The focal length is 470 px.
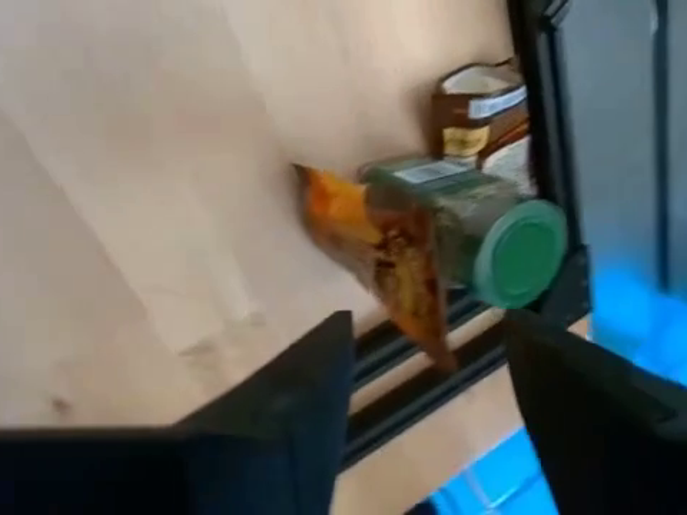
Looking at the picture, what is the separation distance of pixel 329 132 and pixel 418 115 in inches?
2.07

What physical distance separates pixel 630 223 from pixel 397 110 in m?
1.81

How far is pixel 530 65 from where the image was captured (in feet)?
0.84

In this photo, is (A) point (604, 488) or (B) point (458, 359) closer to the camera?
(A) point (604, 488)

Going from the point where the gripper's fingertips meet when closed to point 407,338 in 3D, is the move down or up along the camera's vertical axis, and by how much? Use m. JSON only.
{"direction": "down", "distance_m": 0.032}

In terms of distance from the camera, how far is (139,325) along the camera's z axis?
23.9 cm

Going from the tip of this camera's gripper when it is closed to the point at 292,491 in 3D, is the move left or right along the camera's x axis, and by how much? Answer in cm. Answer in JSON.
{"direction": "left", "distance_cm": 2.5}

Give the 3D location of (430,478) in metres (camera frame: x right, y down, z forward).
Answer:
(0.070, 0.179, 0.369)

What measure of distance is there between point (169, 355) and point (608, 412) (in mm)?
229

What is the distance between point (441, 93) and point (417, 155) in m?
0.04

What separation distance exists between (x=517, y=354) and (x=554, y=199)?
0.23 m

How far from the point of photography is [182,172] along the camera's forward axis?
0.22m

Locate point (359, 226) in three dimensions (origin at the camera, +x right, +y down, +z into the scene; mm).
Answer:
(7, -13, 198)

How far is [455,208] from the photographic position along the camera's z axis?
18.5 cm

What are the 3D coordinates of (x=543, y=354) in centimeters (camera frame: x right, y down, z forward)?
(3.6, 1.7, 8.1)

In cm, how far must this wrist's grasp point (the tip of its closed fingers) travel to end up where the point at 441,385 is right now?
22.1

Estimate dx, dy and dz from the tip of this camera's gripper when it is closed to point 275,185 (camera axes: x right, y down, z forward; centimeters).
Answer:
(-5.3, -5.5, 13.1)

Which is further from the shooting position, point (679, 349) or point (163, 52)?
point (679, 349)

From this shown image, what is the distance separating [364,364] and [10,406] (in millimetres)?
178

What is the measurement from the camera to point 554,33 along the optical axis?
0.800ft

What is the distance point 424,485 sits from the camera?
0.37 metres

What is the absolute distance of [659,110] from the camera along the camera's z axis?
154.5 cm

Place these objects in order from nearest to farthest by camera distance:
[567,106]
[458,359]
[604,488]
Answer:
1. [604,488]
2. [567,106]
3. [458,359]

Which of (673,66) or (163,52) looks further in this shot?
(673,66)

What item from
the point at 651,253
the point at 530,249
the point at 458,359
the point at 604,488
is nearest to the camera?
the point at 604,488

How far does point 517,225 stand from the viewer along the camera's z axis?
169 millimetres

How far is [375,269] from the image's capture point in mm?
195
